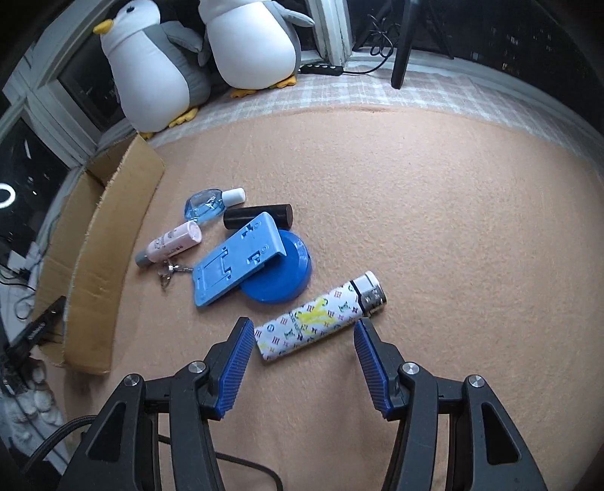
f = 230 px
[INFO] the lighter at (359, 297) real width: 22 mm
[INFO] physical length of the lighter at (359, 297): 81 mm
[INFO] est. distance the lighter at (359, 297) to the blue case at (244, 253): 78 mm
